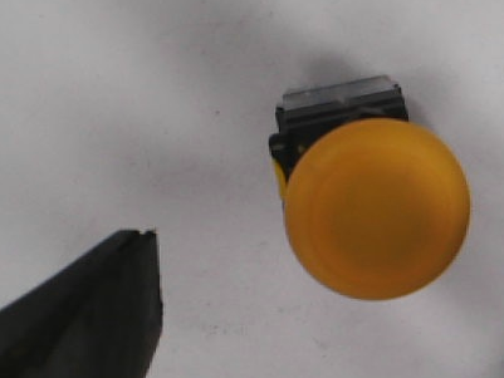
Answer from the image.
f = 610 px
[INFO] the yellow button at pixel (378, 192) grasp width (inches): 1.5
[INFO] camera-to-yellow button at pixel (378, 192) distance (inches): 4.8
